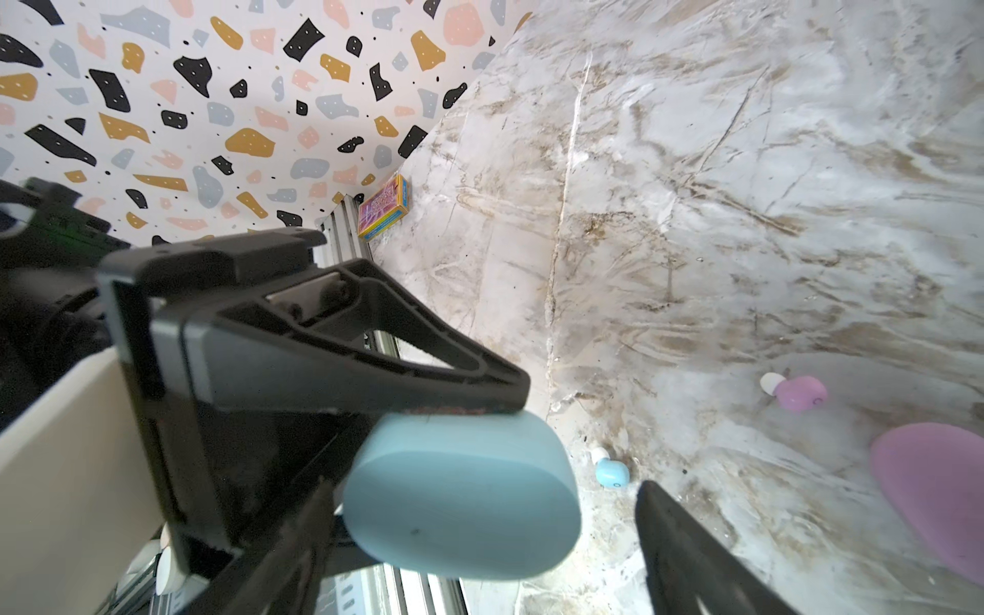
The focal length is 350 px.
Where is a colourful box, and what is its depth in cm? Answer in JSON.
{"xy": [383, 208], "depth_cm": 49.5}
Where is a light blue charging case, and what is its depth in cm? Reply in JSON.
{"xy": [463, 495], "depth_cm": 8.1}
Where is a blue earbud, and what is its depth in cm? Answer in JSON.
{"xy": [611, 472], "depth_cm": 22.5}
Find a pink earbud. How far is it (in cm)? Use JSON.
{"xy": [796, 392], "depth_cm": 18.7}
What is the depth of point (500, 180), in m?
0.400
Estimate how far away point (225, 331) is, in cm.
7.8
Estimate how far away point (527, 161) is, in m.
0.386
